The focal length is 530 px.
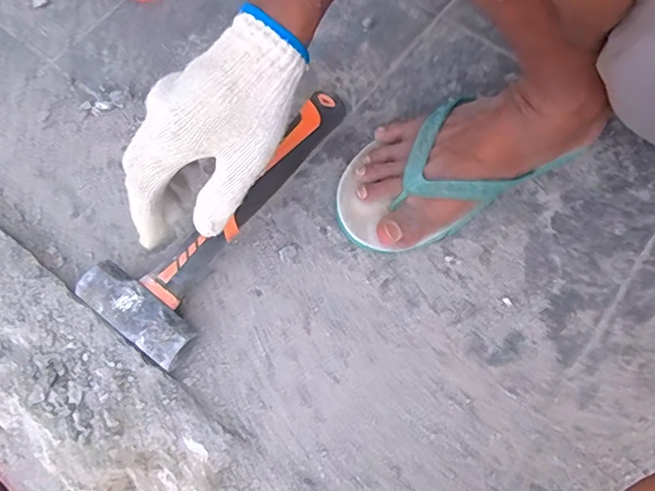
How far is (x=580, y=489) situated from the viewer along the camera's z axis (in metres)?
0.389

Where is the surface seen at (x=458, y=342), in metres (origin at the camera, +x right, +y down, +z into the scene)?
(0.110, 0.082, 0.439)

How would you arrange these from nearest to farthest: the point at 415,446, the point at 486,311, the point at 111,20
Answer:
1. the point at 415,446
2. the point at 486,311
3. the point at 111,20

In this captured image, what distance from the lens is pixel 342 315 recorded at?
0.451m

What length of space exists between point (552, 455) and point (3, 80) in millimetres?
625

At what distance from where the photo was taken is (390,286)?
461 mm

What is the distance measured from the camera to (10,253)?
45.3 cm

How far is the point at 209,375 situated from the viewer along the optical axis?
43.2 cm

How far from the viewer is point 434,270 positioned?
46.4 cm

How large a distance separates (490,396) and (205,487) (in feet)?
0.763

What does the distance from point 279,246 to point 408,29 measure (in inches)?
10.98

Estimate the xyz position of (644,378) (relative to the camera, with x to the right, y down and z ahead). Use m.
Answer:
(0.258, 0.108, 0.421)

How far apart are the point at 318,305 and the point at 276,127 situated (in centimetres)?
16.6

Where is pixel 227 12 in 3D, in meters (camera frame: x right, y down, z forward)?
(-0.112, -0.262, 0.593)

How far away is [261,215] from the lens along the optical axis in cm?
48.6

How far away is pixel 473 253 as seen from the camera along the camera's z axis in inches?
18.43

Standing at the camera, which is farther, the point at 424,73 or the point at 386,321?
the point at 424,73

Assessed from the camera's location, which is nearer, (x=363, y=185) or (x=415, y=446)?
(x=415, y=446)

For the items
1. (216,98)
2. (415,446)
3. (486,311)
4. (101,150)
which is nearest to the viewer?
(216,98)

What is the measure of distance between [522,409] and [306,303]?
19.6 cm

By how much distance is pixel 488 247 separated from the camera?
1.541ft

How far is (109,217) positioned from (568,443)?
1.432ft
